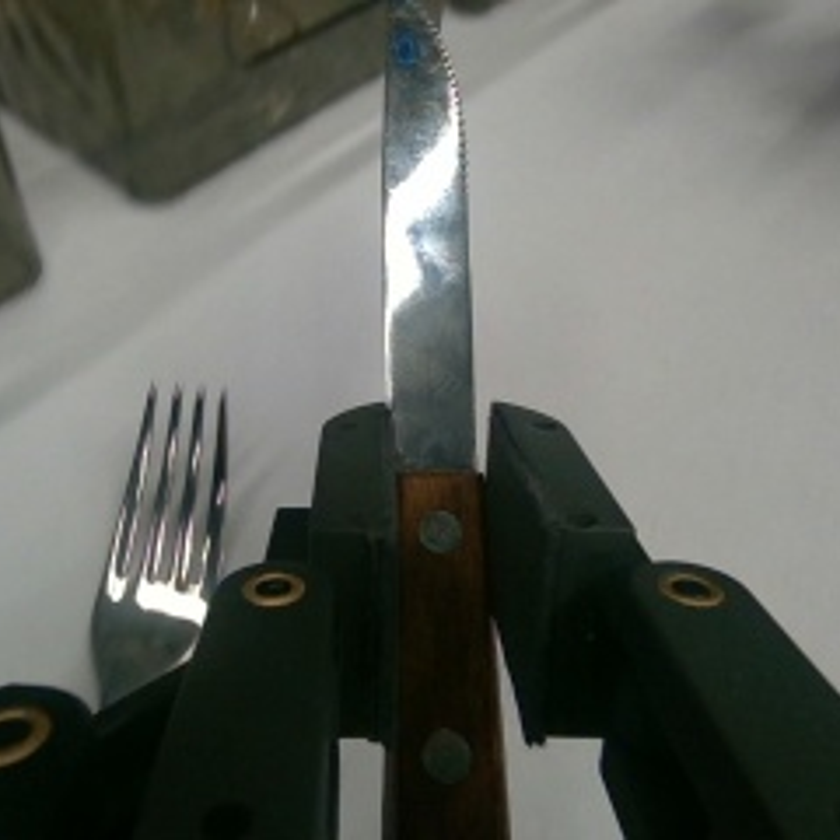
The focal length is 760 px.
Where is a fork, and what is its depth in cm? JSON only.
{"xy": [162, 568], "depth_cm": 16.4}
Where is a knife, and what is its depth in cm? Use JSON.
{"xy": [446, 754], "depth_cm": 8.0}
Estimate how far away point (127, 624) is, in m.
0.16
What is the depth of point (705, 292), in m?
0.23
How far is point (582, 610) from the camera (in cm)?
7.6
